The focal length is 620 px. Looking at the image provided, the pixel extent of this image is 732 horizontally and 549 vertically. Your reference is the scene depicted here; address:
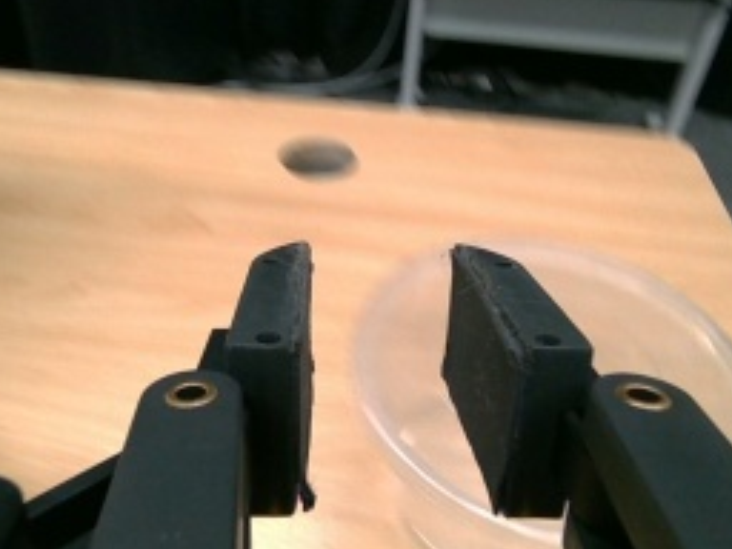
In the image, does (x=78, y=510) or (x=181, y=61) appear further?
(x=181, y=61)

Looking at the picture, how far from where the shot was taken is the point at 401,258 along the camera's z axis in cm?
33.1

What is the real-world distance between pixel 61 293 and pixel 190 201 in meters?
0.10

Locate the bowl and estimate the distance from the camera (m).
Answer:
[673,364], 0.202 m

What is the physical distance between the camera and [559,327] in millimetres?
81

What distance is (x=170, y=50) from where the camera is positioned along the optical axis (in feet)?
5.33

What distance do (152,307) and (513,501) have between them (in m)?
0.25

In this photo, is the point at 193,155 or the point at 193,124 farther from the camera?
the point at 193,124

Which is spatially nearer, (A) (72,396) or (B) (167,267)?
(A) (72,396)

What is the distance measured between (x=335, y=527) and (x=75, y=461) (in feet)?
0.33

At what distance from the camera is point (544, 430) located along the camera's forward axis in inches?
3.08

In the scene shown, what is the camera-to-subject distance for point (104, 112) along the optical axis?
0.45m

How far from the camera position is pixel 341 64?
203.0 cm

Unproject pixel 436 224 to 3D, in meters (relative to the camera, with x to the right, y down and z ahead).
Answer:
(0.039, -0.028, 0.357)

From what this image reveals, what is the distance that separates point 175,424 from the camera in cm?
6.4

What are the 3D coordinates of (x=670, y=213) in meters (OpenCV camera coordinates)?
(0.179, -0.036, 0.377)

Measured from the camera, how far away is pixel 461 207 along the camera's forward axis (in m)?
0.37

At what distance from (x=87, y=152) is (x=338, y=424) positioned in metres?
0.27
